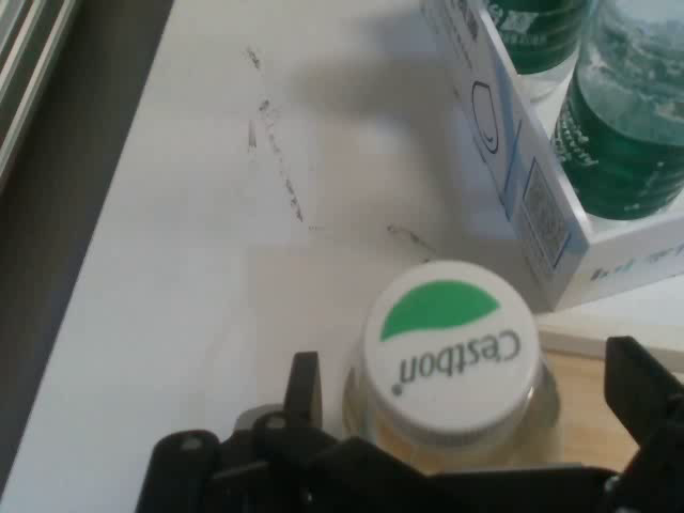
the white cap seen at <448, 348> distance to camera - 0.114 m
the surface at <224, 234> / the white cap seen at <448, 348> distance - 0.247 m
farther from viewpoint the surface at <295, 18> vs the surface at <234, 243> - the surface at <295, 18>
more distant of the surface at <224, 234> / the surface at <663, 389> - the surface at <224, 234>
